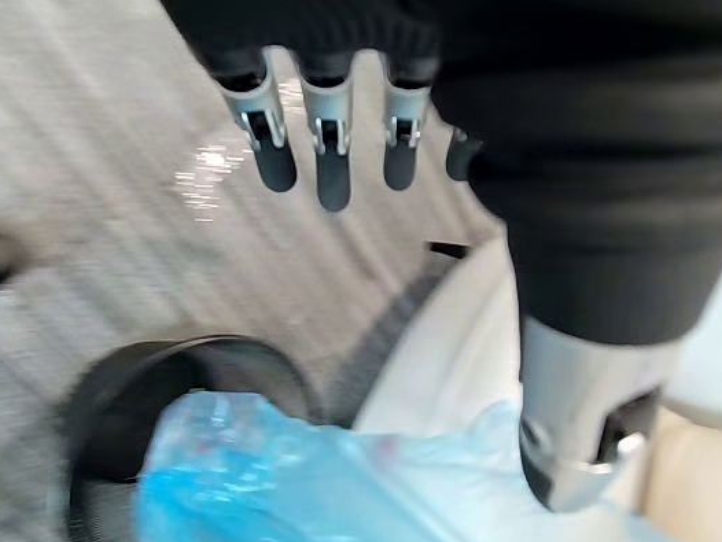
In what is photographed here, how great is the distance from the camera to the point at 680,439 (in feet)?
2.09

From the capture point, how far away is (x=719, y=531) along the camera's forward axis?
1.799 ft

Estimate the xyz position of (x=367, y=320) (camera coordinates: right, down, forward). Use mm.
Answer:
(15, 96, 811)

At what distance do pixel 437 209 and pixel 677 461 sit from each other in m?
0.65

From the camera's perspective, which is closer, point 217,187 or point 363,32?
point 363,32

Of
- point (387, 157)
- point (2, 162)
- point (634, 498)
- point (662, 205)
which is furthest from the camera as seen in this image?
point (634, 498)

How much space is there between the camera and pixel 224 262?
0.62m

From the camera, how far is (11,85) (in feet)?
1.57

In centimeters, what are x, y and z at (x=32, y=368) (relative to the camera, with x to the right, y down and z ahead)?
(-36.1, 10.7, 47.5)

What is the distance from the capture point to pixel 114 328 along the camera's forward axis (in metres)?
0.53

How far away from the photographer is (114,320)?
0.53 meters

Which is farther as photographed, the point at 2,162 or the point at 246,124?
the point at 2,162

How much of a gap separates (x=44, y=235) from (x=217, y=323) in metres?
0.23

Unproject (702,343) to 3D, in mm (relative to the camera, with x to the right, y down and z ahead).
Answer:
(542, 115, 634)

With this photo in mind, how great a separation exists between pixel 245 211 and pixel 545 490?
62.5cm

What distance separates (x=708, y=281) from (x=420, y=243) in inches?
35.11

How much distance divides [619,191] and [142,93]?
643mm

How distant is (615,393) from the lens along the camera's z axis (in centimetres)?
5.9

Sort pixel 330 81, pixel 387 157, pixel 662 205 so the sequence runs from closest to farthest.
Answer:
1. pixel 662 205
2. pixel 330 81
3. pixel 387 157

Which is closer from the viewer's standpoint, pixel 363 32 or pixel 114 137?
pixel 363 32

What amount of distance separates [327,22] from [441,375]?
0.47 metres

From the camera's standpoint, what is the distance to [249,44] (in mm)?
72

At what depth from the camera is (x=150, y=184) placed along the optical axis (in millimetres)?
561
